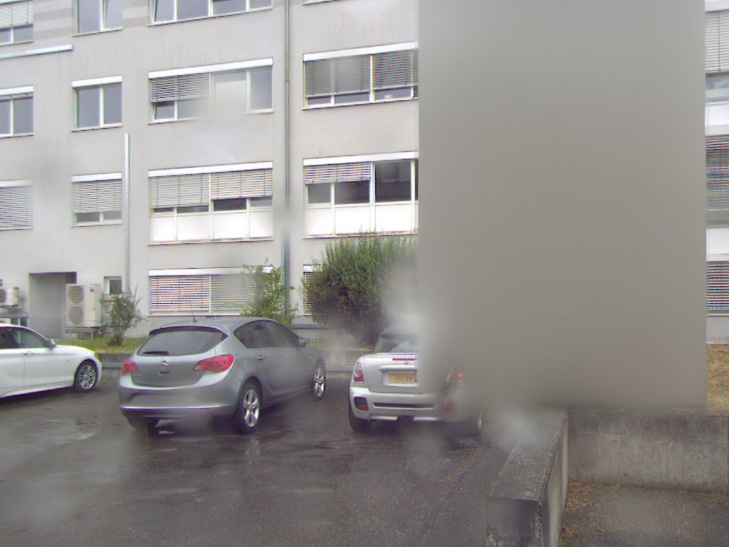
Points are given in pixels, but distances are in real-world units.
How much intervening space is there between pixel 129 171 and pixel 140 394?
14.2 meters

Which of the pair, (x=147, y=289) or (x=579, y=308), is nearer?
(x=579, y=308)

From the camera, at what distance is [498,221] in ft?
58.2

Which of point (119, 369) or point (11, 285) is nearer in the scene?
point (119, 369)

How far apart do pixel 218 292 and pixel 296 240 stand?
130 inches

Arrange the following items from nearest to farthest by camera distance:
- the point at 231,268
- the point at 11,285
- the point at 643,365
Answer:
the point at 643,365 → the point at 231,268 → the point at 11,285

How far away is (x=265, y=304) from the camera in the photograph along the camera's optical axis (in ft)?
54.4

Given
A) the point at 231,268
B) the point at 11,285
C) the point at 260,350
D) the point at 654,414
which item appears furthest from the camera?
the point at 11,285

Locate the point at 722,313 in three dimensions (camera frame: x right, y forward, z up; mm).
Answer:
(9117, 16331, -980)

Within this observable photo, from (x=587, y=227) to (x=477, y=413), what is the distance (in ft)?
35.7

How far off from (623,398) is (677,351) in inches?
244

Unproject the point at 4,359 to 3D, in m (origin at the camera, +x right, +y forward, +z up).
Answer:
(-6.24, 10.80, -1.43)

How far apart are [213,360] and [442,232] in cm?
1114

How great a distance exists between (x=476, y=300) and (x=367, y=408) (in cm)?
1041

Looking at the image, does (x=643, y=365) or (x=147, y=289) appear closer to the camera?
(x=643, y=365)

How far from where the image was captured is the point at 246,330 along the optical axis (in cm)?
828

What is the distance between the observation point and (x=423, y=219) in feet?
60.3

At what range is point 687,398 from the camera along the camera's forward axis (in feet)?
20.3

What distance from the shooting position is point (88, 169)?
20.8 m

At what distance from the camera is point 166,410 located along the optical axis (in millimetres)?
7672

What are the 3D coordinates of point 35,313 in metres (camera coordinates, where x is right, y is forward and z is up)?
(-11.37, 21.58, -1.34)

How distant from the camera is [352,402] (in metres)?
7.89

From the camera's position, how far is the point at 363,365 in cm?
803
